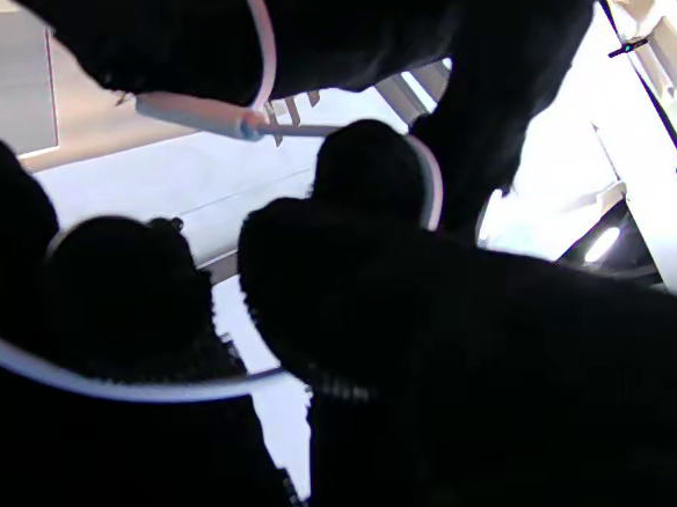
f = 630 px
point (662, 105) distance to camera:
196.5 cm
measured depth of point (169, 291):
9.2 cm
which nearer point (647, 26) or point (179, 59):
point (179, 59)
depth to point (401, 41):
14.8 cm
